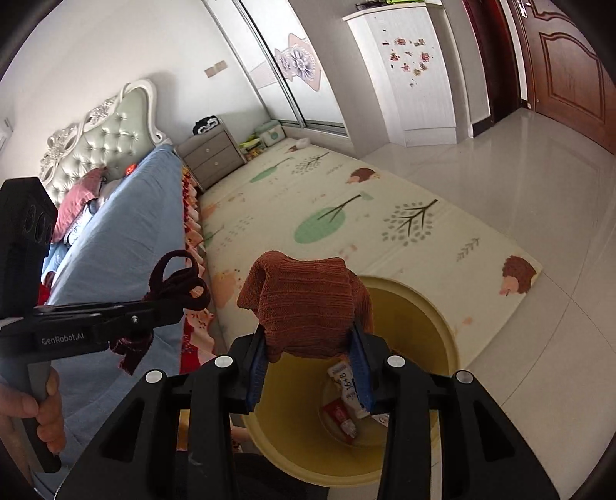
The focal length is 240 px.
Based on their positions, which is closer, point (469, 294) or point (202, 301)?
point (202, 301)

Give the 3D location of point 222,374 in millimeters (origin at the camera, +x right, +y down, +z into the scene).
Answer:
(-29, 40, 70)

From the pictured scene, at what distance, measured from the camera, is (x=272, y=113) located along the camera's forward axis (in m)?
1.79

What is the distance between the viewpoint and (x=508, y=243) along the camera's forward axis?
50.4cm

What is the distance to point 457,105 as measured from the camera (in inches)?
30.45

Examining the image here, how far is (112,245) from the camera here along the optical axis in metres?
0.40

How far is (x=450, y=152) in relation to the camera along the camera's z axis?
0.89m

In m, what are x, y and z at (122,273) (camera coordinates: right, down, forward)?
(-0.383, 0.031, 0.382)

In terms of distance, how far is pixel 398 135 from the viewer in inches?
40.99

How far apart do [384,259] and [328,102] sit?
0.91 metres

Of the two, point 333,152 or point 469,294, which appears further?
point 333,152

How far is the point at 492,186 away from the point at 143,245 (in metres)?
1.17

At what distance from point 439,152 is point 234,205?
112.0cm

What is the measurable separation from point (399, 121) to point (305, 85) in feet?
1.90

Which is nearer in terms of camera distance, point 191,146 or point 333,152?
point 333,152

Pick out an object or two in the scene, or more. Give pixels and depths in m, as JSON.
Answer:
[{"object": "crumpled rust-orange cloth", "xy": [308, 304], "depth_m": 0.097}, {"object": "white cabinet", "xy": [408, 73], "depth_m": 0.730}, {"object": "bunched dark maroon strap", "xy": [179, 279], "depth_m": 0.152}, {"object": "blue sheet", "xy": [127, 215], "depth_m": 0.516}, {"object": "yellow bin", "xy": [420, 323], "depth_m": 0.289}]

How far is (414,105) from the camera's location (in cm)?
85.4

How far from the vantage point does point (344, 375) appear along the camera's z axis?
1.465 feet
